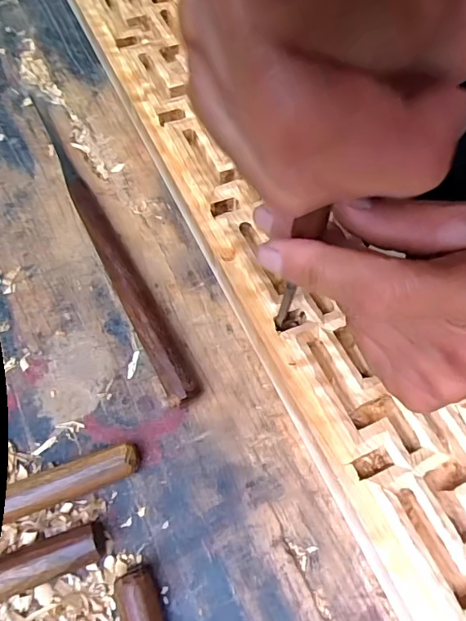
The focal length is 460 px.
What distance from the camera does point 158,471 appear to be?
0.783ft

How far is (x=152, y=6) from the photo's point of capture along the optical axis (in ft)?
1.16

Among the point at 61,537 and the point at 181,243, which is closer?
the point at 61,537

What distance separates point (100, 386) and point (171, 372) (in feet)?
0.15

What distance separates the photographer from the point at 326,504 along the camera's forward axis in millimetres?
234

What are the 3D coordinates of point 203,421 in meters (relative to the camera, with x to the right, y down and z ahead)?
(-0.016, 0.060, 0.250)

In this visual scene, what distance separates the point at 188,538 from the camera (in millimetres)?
226

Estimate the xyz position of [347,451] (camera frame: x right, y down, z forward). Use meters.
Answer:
(0.054, 0.067, 0.218)

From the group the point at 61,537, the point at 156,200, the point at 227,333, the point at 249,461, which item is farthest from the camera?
the point at 156,200

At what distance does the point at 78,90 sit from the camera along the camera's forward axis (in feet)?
1.16

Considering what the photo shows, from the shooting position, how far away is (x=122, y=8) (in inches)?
13.96

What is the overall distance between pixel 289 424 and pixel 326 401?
3.3 centimetres

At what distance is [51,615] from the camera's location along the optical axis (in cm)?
21.0

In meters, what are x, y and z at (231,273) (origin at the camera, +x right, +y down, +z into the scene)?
(-0.001, -0.021, 0.262)

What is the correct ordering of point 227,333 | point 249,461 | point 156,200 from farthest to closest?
point 156,200 > point 227,333 > point 249,461

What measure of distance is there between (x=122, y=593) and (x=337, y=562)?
0.10 meters

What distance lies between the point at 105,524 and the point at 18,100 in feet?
1.01

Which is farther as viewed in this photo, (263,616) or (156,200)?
(156,200)

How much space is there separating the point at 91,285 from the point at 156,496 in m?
0.13

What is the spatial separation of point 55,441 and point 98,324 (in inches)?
2.71

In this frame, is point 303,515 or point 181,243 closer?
point 303,515

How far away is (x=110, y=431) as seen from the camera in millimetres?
246

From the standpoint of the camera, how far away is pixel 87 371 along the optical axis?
26.0 cm
